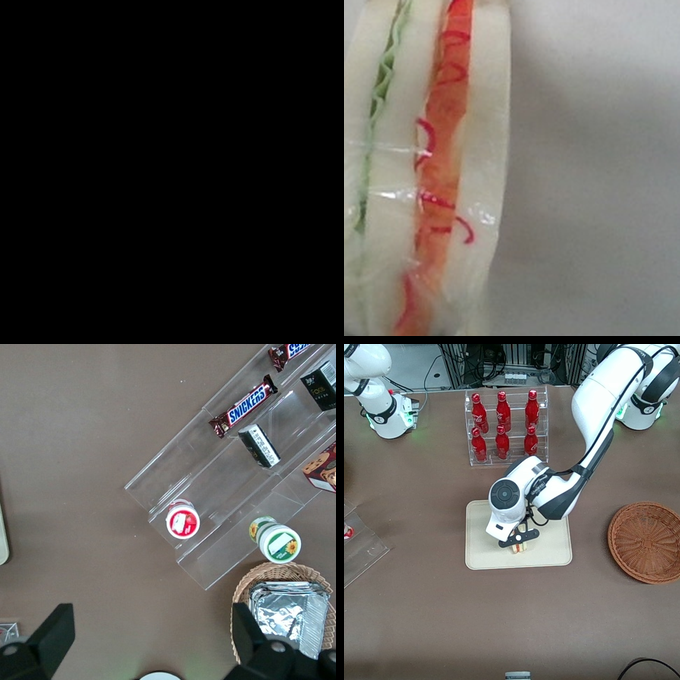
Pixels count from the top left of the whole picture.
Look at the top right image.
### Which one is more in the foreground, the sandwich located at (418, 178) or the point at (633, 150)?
sandwich located at (418, 178)

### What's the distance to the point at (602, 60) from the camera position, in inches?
8.5

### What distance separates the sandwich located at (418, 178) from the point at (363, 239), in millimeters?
19

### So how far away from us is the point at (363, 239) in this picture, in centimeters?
12.7

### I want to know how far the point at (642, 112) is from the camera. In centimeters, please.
22.4

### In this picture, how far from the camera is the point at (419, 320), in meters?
0.127

